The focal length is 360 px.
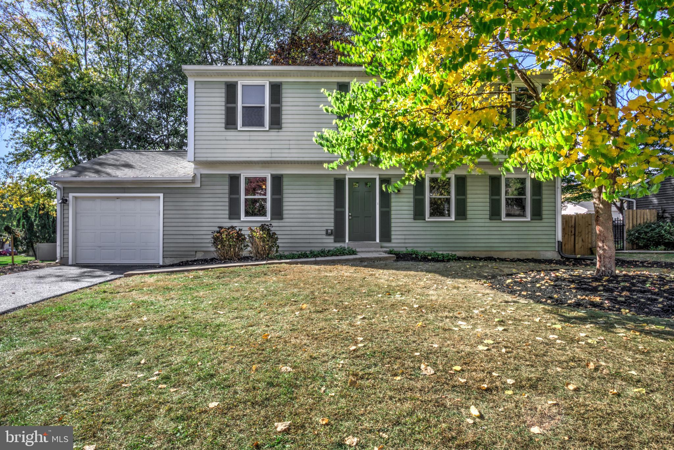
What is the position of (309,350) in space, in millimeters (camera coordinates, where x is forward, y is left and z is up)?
(3414, 260, -1189)

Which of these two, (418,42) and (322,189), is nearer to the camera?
(418,42)

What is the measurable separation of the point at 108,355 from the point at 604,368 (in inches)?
174

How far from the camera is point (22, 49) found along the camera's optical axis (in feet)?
56.6

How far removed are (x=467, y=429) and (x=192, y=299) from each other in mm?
4395

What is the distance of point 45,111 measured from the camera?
18.0 meters

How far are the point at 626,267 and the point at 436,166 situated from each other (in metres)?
6.16

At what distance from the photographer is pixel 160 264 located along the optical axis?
36.7 feet

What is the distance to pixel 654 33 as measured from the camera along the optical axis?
423 cm

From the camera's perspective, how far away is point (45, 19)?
17.6 metres

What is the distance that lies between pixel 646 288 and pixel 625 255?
30.5 feet

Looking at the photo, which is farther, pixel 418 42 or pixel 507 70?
pixel 507 70

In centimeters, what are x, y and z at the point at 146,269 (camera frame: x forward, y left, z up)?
(935, 495, -115)

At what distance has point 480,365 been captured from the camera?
122 inches

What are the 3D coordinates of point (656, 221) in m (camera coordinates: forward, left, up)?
(16.42, -14.53, 0.16)

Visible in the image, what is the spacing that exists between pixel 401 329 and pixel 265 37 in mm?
19771

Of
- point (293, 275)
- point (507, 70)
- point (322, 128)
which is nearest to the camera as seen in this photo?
point (507, 70)

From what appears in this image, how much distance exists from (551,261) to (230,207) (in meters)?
9.88

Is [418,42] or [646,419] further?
[418,42]

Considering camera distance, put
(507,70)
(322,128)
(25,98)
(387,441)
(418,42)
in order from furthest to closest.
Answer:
(25,98), (322,128), (507,70), (418,42), (387,441)

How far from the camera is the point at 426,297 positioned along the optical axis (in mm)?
5461

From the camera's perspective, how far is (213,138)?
434 inches

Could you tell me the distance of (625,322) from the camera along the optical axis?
4.19 m
